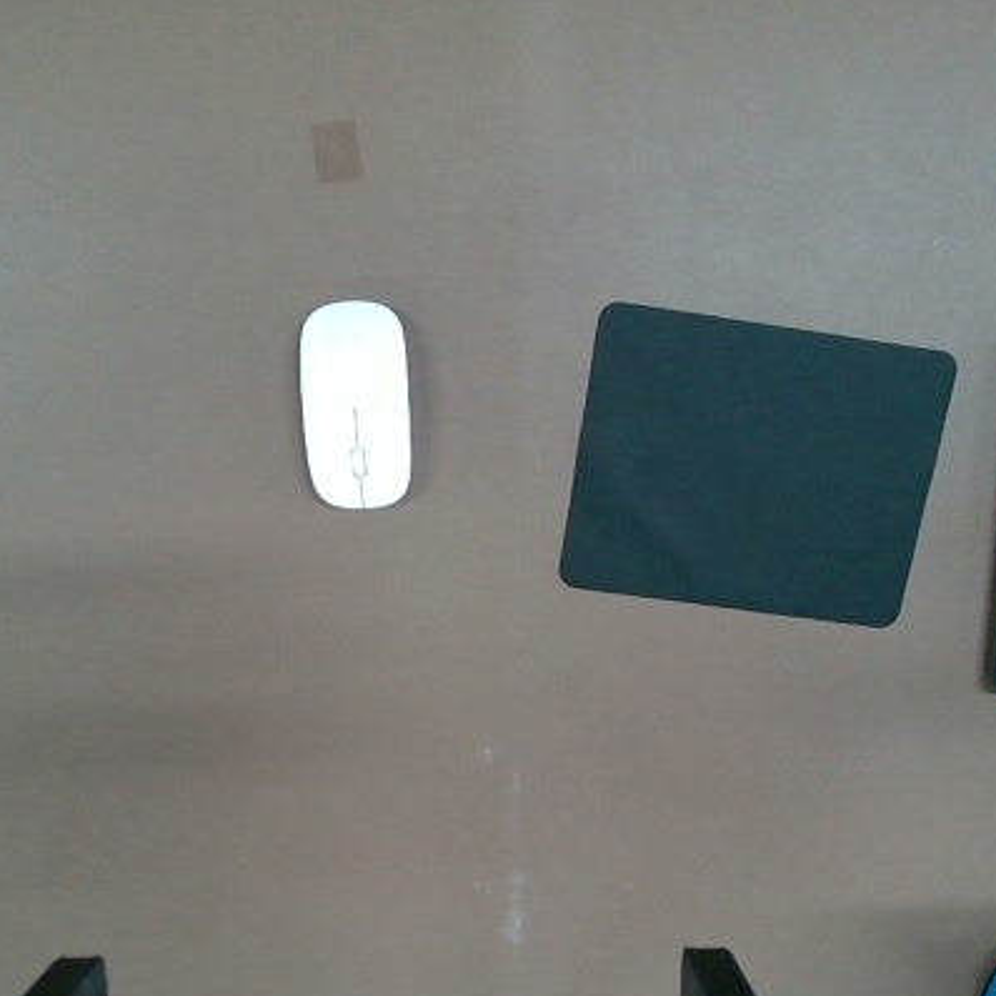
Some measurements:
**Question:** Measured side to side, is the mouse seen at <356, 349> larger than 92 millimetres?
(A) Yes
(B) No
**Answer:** (B) No

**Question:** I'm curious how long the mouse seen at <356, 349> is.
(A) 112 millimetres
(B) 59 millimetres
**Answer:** (A) 112 millimetres

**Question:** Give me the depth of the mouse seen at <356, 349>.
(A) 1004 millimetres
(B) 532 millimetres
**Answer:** (B) 532 millimetres

